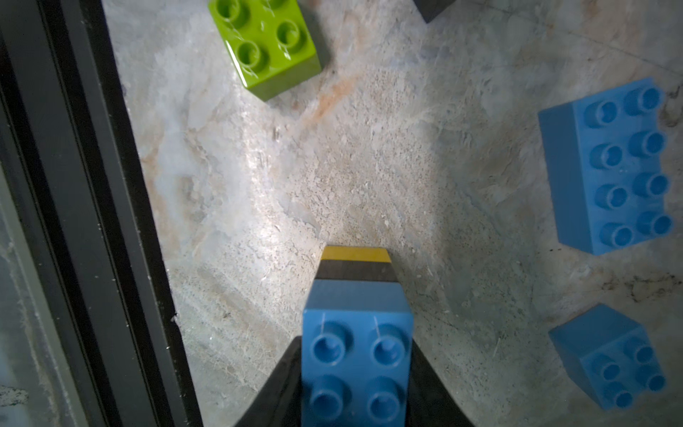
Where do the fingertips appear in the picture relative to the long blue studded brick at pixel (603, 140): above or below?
below
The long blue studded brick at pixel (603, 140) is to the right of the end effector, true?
yes
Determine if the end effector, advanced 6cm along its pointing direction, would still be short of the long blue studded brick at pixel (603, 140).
no
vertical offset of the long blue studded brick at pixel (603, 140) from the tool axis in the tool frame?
6.9cm up
